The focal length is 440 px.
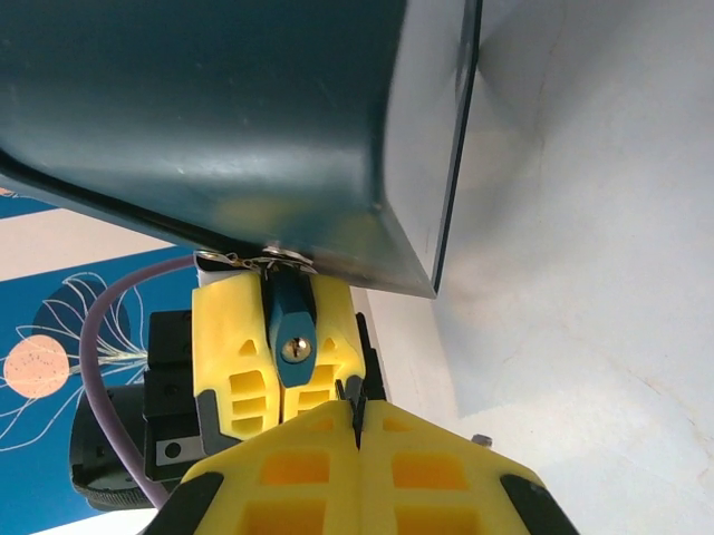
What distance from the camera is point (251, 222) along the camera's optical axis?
9.1 centimetres

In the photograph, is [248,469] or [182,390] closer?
[248,469]

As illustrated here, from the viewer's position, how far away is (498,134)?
21.1 centimetres

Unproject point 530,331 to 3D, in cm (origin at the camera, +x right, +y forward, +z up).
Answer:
(8.9, 21.9, -3.3)

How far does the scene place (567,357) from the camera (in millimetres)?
191

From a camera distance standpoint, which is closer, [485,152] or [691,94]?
[691,94]

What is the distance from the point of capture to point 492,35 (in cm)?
19.7

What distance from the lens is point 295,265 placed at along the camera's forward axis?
12.7 centimetres

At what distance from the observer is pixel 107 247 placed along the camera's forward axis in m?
0.759

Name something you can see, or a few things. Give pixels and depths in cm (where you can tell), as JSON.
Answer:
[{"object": "starry-night box", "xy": [223, 113]}, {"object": "blue padlock", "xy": [292, 332], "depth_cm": 11.5}, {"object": "small screw", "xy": [483, 439]}, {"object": "key", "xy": [353, 397]}]

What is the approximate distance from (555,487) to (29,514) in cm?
82.3

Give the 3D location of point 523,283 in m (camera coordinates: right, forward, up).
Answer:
(0.084, 0.216, -0.009)

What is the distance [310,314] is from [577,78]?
0.403ft

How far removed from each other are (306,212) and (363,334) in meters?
0.143

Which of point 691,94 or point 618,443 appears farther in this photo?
point 618,443

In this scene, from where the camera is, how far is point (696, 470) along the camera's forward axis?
5.30 inches

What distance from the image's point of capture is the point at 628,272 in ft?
0.478

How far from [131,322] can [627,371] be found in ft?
2.500
